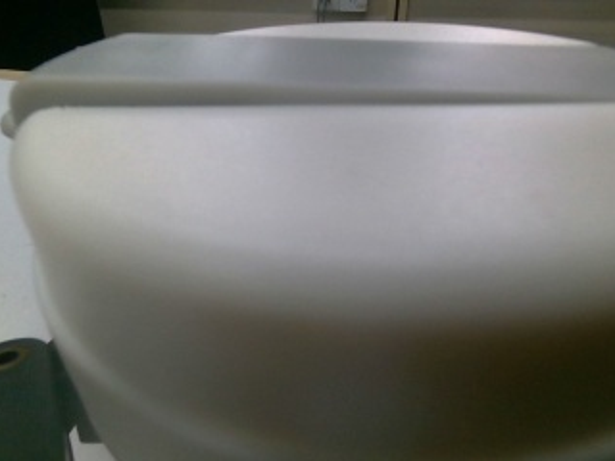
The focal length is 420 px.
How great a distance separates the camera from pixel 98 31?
1301 millimetres

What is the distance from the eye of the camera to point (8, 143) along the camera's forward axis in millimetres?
337

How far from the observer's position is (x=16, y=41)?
1076 mm

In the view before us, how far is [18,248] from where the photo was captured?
22.1cm

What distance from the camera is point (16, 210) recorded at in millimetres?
252

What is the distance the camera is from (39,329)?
17.4cm

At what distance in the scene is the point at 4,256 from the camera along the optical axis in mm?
215

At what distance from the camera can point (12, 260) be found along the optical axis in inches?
8.39
